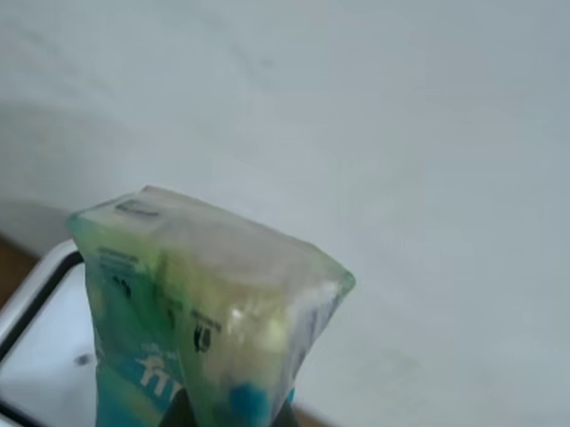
(1) Measure how far the point at x=411, y=418 and the point at x=323, y=383 are from each other. Answer in inches.
Solution: 2.5 inches
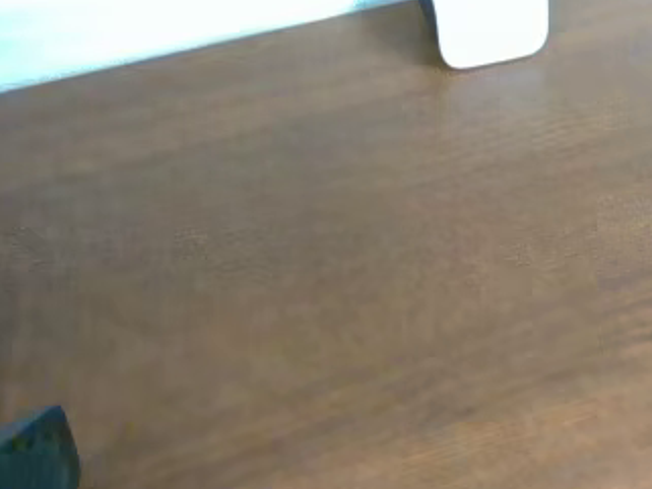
(2) Measure how far the point at x=1, y=266 and the point at x=175, y=23 are from each other. Answer in inches.
Solution: 10.6 inches
